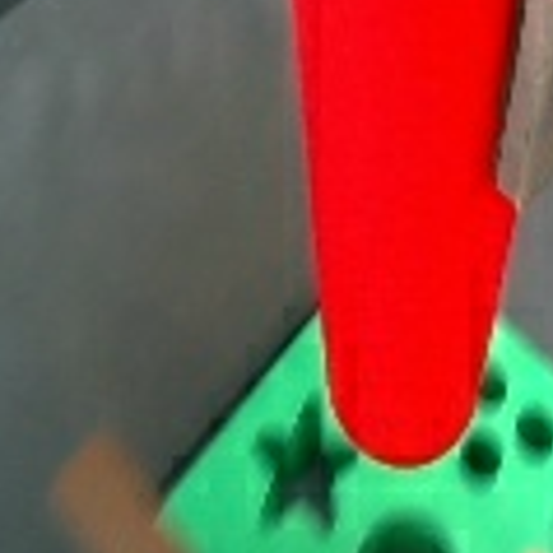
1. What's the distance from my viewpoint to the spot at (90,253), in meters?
About 0.411 meters
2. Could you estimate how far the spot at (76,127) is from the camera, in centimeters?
About 40.3 centimeters
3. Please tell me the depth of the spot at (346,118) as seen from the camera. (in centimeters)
About 13.8 centimeters
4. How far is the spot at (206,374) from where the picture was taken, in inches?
About 17.5 inches
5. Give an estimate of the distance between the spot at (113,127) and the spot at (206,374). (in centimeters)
About 11.9 centimeters
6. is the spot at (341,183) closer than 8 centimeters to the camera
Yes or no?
No
